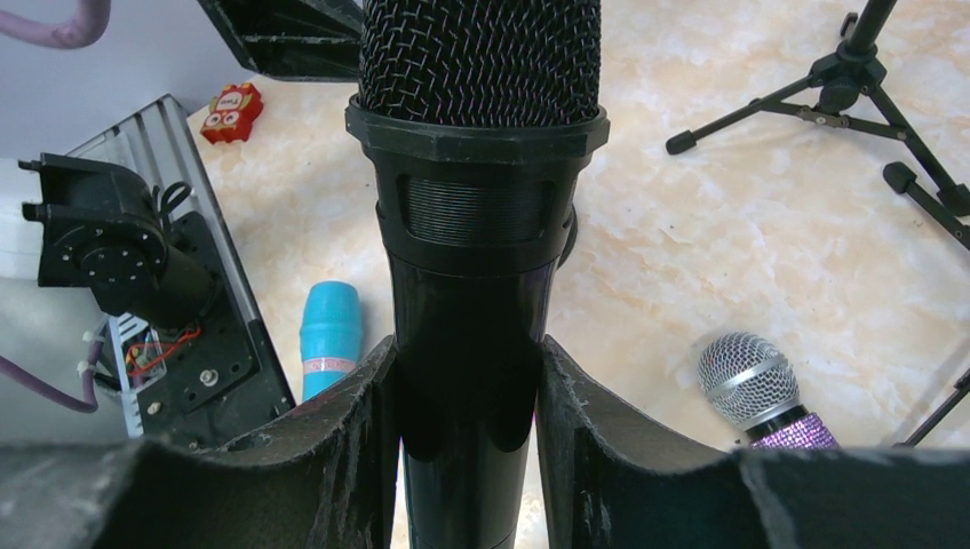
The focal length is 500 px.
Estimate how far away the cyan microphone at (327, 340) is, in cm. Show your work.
Physical span: about 4.3 cm
Edges: (300, 340), (362, 340)
Span in the image = 362 - 300 = 62 px
Distance from the camera = focal length * physical span / span in the image = 500 * 4.3 / 62 = 34.7 cm
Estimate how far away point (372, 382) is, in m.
0.103
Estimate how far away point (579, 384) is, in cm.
10.3
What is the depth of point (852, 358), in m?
0.308
